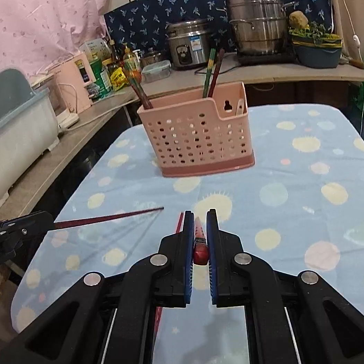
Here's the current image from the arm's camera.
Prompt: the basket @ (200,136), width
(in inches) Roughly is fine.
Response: Looks like 7 inches.

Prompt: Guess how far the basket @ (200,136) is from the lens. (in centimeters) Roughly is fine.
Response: 36 centimeters.

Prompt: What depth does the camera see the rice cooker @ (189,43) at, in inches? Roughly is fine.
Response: Somewhere near 37 inches.

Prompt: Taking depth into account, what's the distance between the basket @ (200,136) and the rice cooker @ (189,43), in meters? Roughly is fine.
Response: My estimate is 0.79 meters.

